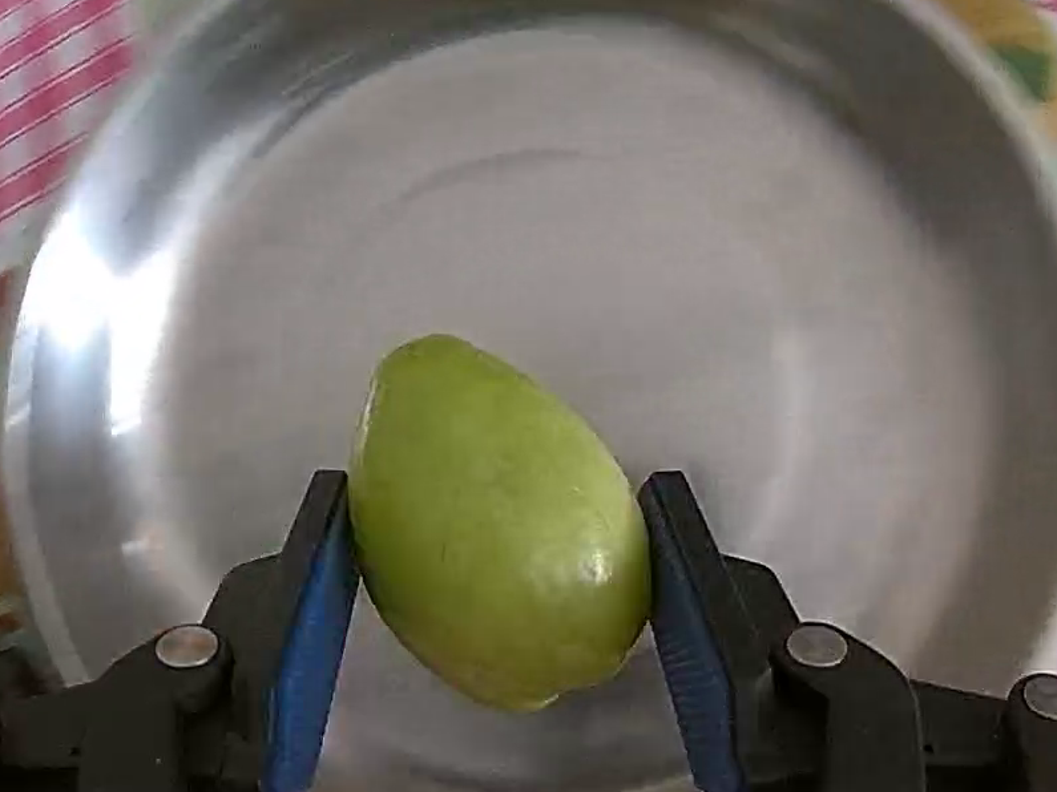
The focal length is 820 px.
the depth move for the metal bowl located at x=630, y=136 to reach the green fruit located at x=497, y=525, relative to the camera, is closer
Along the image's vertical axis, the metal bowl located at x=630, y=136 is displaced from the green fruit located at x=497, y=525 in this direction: up.
